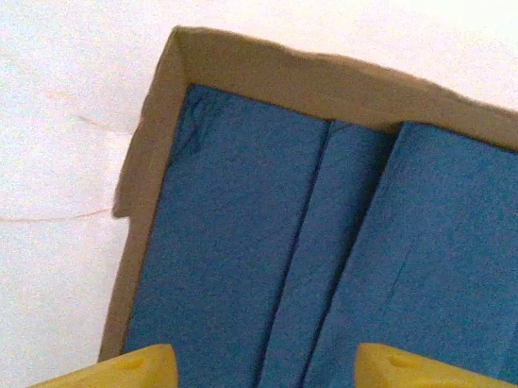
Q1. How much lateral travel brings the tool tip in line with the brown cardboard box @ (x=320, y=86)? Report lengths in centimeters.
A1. Right 2.0 centimeters.

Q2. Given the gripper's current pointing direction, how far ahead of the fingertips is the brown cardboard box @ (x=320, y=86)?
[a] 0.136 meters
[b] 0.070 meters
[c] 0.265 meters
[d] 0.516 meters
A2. b

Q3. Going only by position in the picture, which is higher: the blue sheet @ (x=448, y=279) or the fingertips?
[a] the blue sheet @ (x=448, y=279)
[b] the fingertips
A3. a

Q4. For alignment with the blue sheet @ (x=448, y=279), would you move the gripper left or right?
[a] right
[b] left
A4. a

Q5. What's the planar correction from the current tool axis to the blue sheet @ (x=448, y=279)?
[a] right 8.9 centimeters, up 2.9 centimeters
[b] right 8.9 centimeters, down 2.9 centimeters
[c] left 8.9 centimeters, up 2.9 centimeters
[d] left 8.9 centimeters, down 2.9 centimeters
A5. b

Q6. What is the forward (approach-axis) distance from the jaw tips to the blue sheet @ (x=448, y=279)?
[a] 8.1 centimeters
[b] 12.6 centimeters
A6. a

